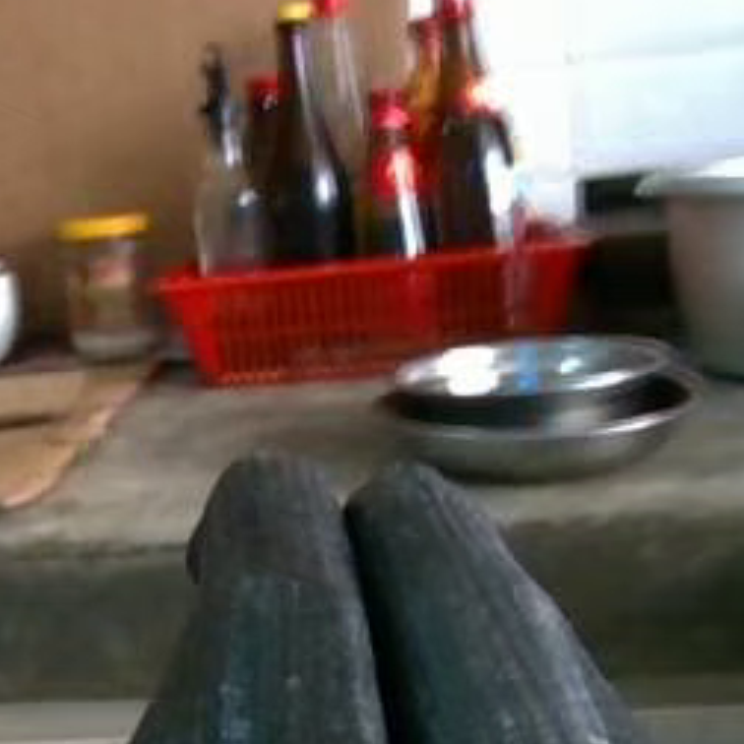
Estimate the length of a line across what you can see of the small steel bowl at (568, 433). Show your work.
Physical size: about 12.3 cm
Edges: (413, 454), (683, 419)
Size in pixels = sqrt((683 - 413)^2 + (454 - 419)^2) = 272 px
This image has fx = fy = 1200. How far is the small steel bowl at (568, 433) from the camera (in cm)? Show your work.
Depth = focal length * physical size / size in pixels = 1200 * 12.3 / 272 = 54.3 cm
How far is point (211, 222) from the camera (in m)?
0.868
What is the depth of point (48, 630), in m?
0.547
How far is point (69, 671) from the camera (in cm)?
55.0
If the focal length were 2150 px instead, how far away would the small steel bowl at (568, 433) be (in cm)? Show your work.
Depth = focal length * physical size / size in pixels = 2150 * 12.3 / 272 = 97.2 cm
